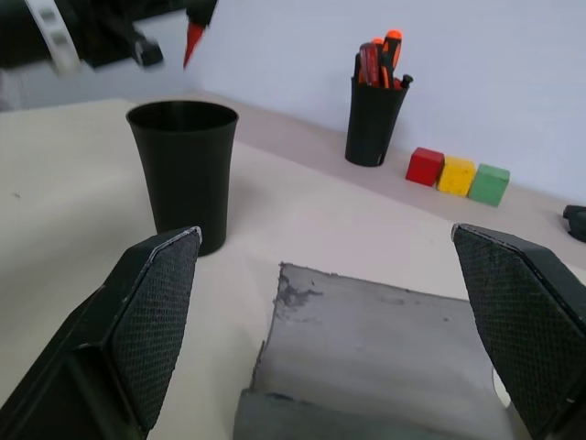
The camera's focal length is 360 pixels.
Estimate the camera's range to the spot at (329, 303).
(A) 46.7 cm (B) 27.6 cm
B
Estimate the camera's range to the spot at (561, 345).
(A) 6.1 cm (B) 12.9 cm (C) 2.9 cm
A
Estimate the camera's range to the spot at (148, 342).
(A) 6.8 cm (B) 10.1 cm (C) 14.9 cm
A
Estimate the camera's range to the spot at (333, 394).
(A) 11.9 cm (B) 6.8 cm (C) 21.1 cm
C
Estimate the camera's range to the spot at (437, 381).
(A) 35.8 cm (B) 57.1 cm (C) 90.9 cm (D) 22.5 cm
D
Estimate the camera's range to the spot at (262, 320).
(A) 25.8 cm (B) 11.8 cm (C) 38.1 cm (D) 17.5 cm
A
